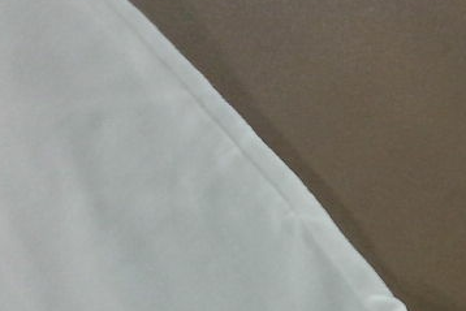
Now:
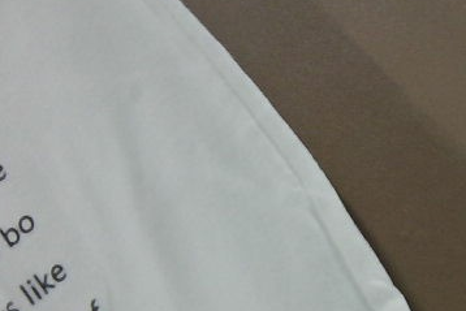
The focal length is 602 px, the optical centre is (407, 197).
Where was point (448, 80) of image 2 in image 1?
[419, 109]
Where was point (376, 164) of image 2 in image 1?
[339, 203]
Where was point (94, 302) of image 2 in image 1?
out of view
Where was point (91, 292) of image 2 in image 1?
out of view
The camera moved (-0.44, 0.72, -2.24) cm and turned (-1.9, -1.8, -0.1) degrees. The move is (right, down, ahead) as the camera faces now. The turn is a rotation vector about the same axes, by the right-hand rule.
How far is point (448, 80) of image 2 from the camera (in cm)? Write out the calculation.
In image 1: (419, 109)
Lens distortion: small
With the camera's turn undone = (419, 109) rotated by (1.9, 1.8, 0.1) degrees = (438, 88)
Disparity in x = 438 - 448 = -10 px
Pixels from centre = 438 - 407 = 31 px
Depth = (focal length × move right - pixels from centre × move ahead) / disparity = (602 × (-0.44) - 31 × (-2.24)) / (-10) = (-264.88 - (-69.44)) / (-10) = -195.44 / (-10) = 19.5 cm
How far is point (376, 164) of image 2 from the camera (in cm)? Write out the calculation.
In image 1: (339, 203)
Lens distortion: small
With the camera's turn undone = (339, 203) rotated by (1.9, 1.8, 0.1) degrees = (358, 183)
Disparity in y = 183 - 164 = 19 px
Pixels from centre = 183 - 197 = -14 px
Depth = (focal length × move down - pixels from centre × move ahead) / disparity = (602 × 0.72 - (-14) × (-2.24)) / 19 = (433.44 - 31.36) / 19 = 402.08 / 19 = 21.2 cm
